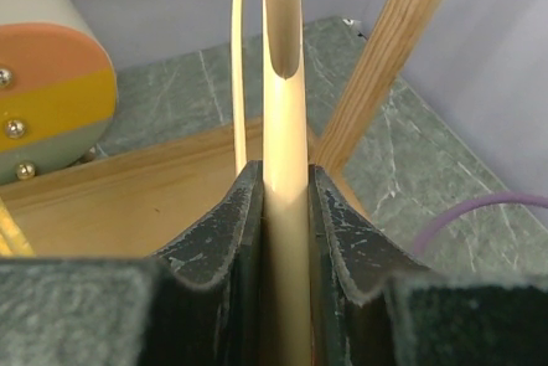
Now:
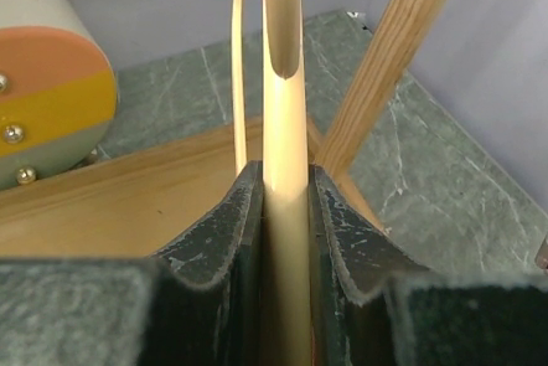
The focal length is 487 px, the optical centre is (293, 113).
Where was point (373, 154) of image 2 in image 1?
[367, 157]
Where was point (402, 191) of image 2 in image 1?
[395, 194]
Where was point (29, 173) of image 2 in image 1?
[28, 168]
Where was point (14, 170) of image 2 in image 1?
[14, 165]
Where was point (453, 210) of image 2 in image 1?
[444, 213]
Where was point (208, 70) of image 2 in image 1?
[206, 72]
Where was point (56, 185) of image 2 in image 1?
[54, 181]
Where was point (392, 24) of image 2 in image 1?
[387, 27]
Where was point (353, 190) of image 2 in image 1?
[347, 191]
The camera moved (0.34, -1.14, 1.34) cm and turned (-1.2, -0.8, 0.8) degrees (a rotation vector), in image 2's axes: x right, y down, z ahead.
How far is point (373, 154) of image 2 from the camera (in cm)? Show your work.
In image 1: (367, 157)
Lens distortion: small
Corrected for the turn = (367, 157) rotated by (1.2, 0.8, -0.8) degrees = (374, 146)
Disparity in y = 146 - 154 = -8 px, too small to triangulate
Depth by eye ≈ 77.1 cm
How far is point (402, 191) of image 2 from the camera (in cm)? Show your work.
In image 1: (395, 194)
Lens distortion: small
Corrected for the turn = (395, 194) rotated by (1.2, 0.8, -0.8) degrees = (403, 182)
Disparity in y = 182 - 191 = -9 px, too small to triangulate
Depth by eye ≈ 73.7 cm
